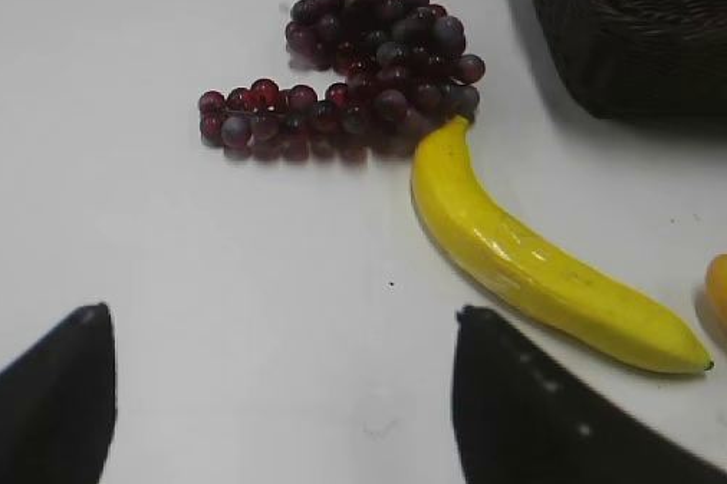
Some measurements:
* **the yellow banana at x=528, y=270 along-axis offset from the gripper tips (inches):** 8.7
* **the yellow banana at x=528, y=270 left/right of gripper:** right
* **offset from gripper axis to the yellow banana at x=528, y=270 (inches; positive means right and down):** (5.0, 4.0)
